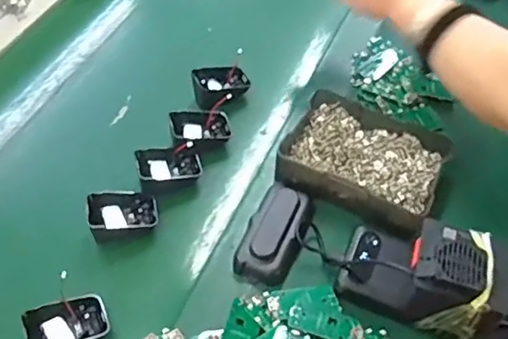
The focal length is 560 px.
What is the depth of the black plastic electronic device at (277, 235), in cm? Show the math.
Opposite edges: (295, 190), (252, 282)
Physical span ≈ 9.9 cm
Apparent span = √((295 − 252)² + (282 − 190)²) = 102 px
Distance = focal length × physical span / apparent span = 560 × 9.9 / 102 = 54.4 cm
